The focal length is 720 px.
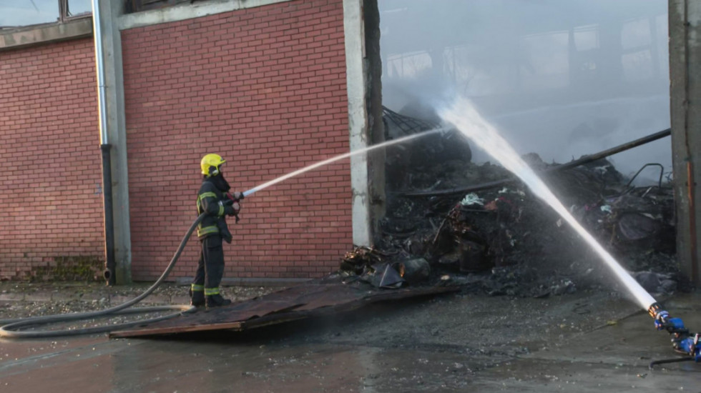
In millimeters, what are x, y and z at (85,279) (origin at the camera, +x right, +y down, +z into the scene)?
(-4061, 1277, 10969)

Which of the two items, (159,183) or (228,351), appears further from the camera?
(159,183)

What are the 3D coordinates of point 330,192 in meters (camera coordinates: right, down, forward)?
(-0.26, -0.05, 9.13)

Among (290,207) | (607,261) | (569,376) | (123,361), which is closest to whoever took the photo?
(569,376)

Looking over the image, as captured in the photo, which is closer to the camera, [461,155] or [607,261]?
[607,261]

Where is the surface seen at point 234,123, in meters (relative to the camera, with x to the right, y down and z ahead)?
(-1.59, -0.99, 9.77)

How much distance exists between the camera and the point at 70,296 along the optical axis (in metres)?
10.0

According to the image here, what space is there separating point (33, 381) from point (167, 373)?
99 cm

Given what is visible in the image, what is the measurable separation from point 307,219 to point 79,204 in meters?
4.00

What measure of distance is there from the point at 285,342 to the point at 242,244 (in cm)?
366

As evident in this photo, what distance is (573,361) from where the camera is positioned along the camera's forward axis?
16.0 feet

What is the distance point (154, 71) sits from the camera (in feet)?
33.8

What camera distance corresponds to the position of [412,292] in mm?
7184

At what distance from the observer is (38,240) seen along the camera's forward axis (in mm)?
11367

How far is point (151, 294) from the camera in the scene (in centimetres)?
965

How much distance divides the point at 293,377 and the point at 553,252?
3.86 metres

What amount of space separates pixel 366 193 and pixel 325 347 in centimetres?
325

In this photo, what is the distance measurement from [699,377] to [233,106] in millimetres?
7015

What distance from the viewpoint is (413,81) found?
11703 millimetres

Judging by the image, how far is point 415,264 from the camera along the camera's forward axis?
25.6ft

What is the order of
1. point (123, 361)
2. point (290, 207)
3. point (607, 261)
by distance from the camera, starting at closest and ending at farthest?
1. point (123, 361)
2. point (607, 261)
3. point (290, 207)

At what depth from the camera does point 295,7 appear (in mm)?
9312

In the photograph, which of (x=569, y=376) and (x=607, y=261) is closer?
(x=569, y=376)
